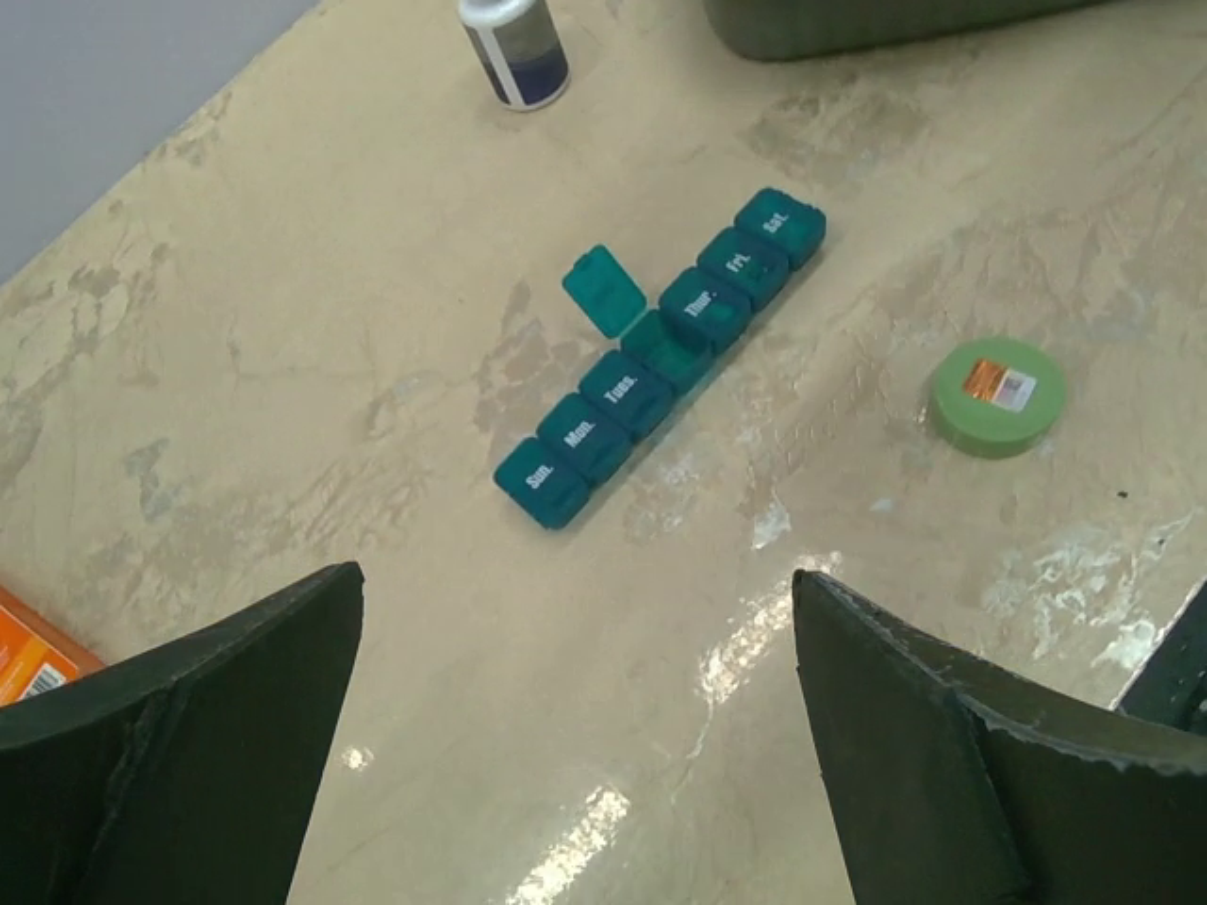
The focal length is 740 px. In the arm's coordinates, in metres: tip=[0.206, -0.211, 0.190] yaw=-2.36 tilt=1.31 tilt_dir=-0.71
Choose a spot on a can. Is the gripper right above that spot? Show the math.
Can: pixel (513, 32)
Going straight down, the gripper lands at: (712, 701)
Gap right in the image ≈ -0.081 m
Gap up in the image ≈ 0.363 m
Image right, in the arm's axes = (cos(yaw), sin(yaw)) = (cos(-2.36), sin(-2.36)) = (-0.710, -0.704)
Image up, in the arm's axes = (-sin(yaw), cos(yaw)) = (0.704, -0.710)
Move = gap right × image right + gap up × image up = -0.081 × (-0.710, -0.704) + 0.363 × (0.704, -0.710) = (0.313, -0.201) m
Target = tip + move = (0.206, -0.211) + (0.313, -0.201) = (0.519, -0.412) m
Distance to move = √(0.313² + (-0.201)²) = 0.372 m
Lined up (within 0.02 m)? 0.372 ≥ 0.02, so no
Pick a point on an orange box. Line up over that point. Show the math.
Orange box: pixel (40, 658)
Going straight down, the gripper lands at: (712, 701)
Gap right in the image ≈ -0.331 m
Gap up in the image ≈ 0.030 m
Image right, in the arm's axes = (cos(yaw), sin(yaw)) = (cos(-2.36), sin(-2.36)) = (-0.710, -0.704)
Image up, in the arm's axes = (-sin(yaw), cos(yaw)) = (0.704, -0.710)
Move = gap right × image right + gap up × image up = -0.331 × (-0.710, -0.704) + 0.030 × (0.704, -0.710) = (0.256, 0.212) m
Target = tip + move = (0.206, -0.211) + (0.256, 0.212) = (0.462, 0.001) m
Distance to move = √(0.256² + 0.212²) = 0.332 m
Lined up already (within 0.02 m)? 0.332 ≥ 0.02, so no
